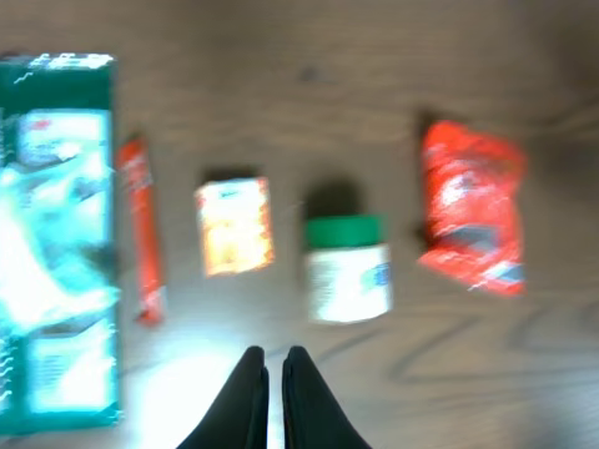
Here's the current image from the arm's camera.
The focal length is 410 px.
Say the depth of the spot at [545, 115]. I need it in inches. 17.6in, roughly.
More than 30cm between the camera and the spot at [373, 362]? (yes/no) yes
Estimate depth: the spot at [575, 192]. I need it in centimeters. 46.0cm, roughly.
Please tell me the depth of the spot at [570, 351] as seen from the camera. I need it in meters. The spot at [570, 351] sits about 0.463m away.
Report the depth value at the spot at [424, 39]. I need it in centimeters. 40.8cm from the camera.
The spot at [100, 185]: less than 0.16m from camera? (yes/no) no
